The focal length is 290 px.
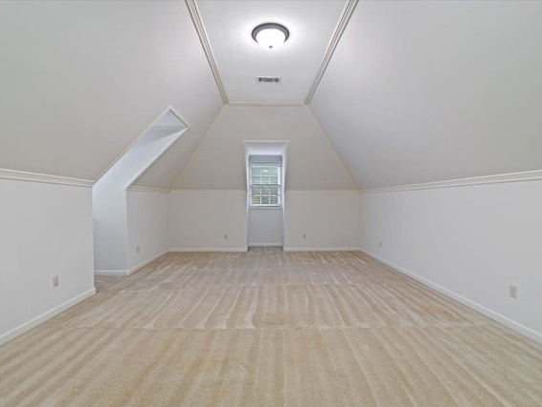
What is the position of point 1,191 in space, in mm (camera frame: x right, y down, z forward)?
(-2136, -98, 2301)

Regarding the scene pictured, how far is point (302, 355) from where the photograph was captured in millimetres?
2098

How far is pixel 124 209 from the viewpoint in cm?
441

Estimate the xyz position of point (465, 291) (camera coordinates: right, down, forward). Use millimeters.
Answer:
(2080, 937, 3024)

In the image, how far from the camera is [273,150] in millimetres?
6468

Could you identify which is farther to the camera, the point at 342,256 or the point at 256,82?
the point at 342,256

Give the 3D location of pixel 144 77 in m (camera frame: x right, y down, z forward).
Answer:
(-1.18, -1.17, 2.68)

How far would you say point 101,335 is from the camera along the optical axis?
2453mm

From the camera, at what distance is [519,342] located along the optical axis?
2.21m

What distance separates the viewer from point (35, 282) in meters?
2.64

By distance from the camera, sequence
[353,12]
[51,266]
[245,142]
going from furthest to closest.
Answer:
[245,142], [51,266], [353,12]

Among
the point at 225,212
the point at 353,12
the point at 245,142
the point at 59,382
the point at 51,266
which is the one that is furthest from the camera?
the point at 225,212

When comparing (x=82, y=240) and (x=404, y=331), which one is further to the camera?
(x=82, y=240)

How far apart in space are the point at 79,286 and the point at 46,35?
264 centimetres

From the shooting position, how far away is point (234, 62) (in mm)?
3376

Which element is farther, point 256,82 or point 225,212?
point 225,212

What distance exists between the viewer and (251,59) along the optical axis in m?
3.29

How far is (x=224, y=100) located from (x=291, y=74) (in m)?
1.31

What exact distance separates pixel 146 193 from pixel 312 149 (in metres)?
3.20

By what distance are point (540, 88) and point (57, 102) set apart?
3.28 m

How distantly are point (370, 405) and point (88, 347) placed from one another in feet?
6.83

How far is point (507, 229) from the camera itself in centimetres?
253

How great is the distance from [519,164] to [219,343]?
2.84m
